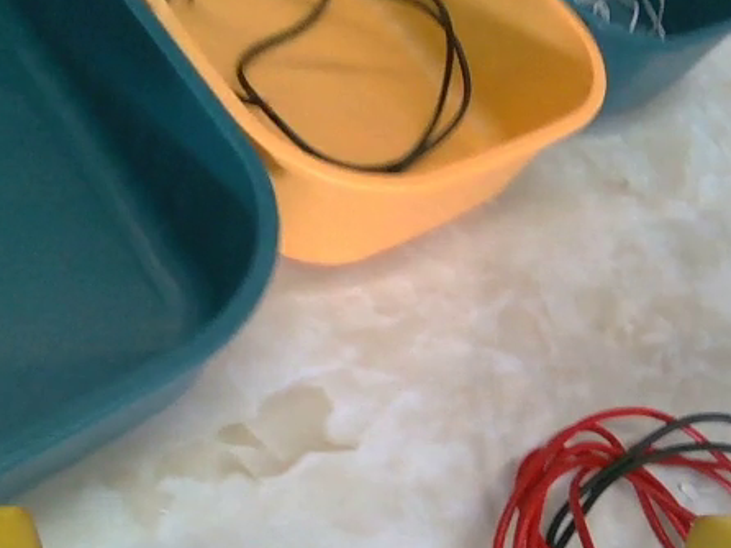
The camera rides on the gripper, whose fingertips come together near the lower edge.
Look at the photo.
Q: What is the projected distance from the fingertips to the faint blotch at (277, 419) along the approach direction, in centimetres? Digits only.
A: 10.6
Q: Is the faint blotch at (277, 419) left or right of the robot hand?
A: left
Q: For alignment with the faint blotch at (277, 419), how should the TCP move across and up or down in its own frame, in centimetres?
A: left by 2.7, then down by 5.4
